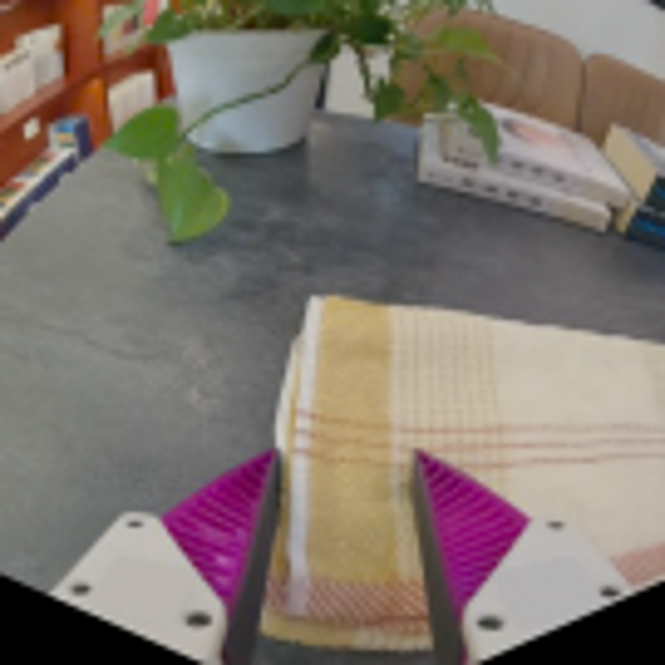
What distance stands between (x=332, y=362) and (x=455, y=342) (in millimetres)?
73

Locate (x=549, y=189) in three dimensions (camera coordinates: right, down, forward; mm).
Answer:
(218, -139, 376)

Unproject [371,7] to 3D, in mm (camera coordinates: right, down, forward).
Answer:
(33, -274, 288)

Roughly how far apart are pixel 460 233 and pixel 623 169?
263 mm

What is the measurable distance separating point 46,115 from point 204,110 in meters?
1.640

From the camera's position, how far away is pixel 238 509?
118 millimetres

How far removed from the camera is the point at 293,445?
19.3 cm

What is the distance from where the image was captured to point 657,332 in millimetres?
293

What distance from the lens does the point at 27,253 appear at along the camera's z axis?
27.8 cm

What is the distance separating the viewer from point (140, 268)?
281 mm

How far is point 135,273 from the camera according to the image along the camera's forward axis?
0.278m

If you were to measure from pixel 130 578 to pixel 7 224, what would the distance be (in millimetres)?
1610

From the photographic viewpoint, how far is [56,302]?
252 mm

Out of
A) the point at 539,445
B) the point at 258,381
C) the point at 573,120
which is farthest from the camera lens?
the point at 573,120

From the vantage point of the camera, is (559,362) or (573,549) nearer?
(573,549)

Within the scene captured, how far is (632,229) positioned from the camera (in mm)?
377

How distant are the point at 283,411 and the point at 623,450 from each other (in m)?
0.194

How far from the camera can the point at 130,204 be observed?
1.081 ft

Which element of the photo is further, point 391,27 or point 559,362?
point 391,27

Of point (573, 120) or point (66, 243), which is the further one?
point (573, 120)

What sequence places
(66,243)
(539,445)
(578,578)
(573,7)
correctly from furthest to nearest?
(573,7), (66,243), (539,445), (578,578)

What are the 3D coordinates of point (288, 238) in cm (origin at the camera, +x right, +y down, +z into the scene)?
(-3.3, -7.0, 31.7)

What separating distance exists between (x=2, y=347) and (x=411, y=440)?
258 millimetres
